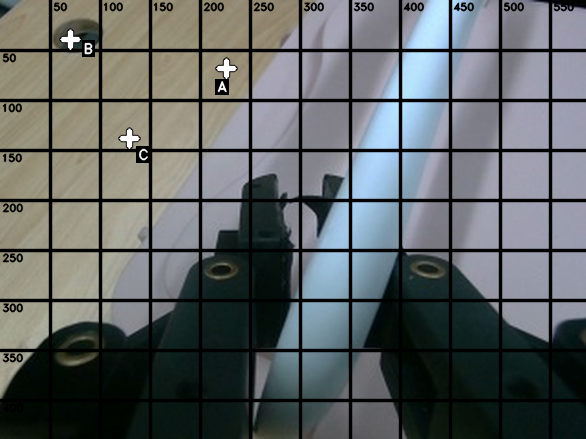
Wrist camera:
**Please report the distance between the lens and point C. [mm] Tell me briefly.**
Around 340 millimetres.

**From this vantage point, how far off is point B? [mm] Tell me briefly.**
It's about 393 millimetres away.

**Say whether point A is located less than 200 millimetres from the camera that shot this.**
no

